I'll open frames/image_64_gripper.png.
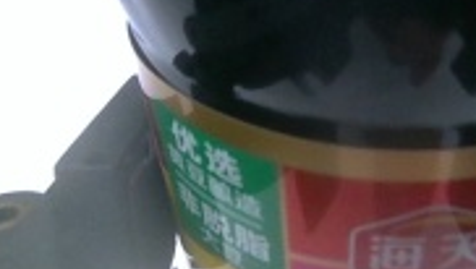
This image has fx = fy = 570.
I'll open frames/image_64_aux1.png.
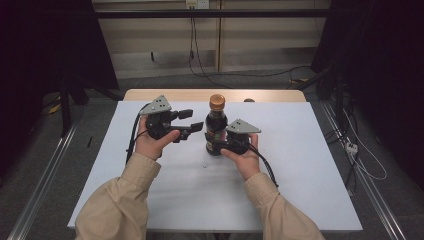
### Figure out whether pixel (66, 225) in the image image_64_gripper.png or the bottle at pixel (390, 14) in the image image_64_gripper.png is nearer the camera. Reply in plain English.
The closer one is the bottle at pixel (390, 14) in the image image_64_gripper.png.

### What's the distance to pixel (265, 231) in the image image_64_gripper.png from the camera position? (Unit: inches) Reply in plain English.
Pixel (265, 231) in the image image_64_gripper.png sits about 2.5 inches away.

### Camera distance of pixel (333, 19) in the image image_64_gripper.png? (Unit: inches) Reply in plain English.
About 1.8 inches.

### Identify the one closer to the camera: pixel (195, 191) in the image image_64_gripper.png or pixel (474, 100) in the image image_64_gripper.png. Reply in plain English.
Should be pixel (474, 100) in the image image_64_gripper.png.

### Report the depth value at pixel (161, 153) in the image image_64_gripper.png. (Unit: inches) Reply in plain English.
2.9 inches or so.

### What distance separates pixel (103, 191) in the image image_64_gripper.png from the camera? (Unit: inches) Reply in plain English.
It's roughly 3.0 inches from the lens.

